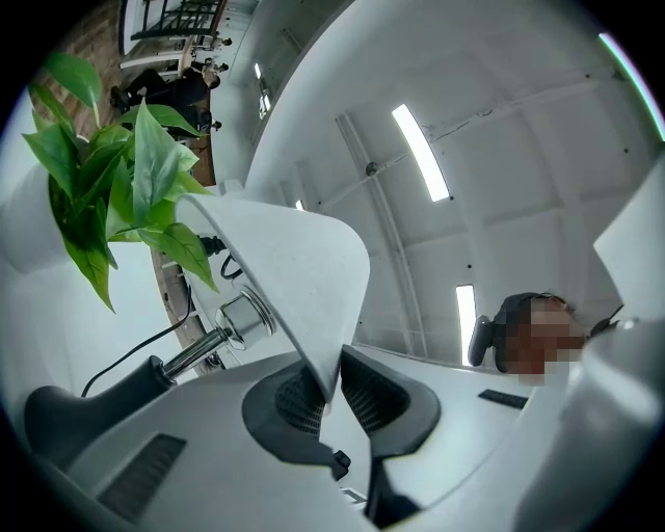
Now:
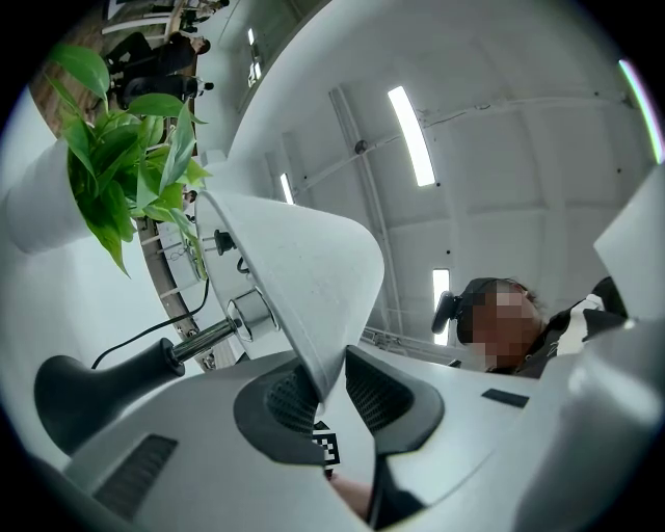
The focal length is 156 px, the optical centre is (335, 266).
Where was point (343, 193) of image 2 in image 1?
[357, 216]
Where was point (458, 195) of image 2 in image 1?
[473, 206]
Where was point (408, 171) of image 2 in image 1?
[421, 188]
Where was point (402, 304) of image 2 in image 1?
[425, 325]
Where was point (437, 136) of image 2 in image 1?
[445, 149]
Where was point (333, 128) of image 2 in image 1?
[342, 153]
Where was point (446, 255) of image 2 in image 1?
[467, 269]
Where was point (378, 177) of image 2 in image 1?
[391, 196]
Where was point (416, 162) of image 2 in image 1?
[427, 178]
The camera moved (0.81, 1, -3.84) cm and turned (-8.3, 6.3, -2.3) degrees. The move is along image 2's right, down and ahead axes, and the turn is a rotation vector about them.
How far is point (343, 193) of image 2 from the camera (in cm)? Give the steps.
In image 1: (357, 216)
Lens distortion: small
Without the rotation = (357, 216) rotated by (8.3, -6.3, 2.3) degrees = (343, 191)
Parallax in y = 191 - 193 = -2 px, too small to triangulate
Depth by eye ~ 296.1 cm
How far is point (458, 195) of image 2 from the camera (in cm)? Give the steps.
In image 1: (473, 206)
Lens distortion: too large to triangulate
Depth by eye ~ 183.5 cm
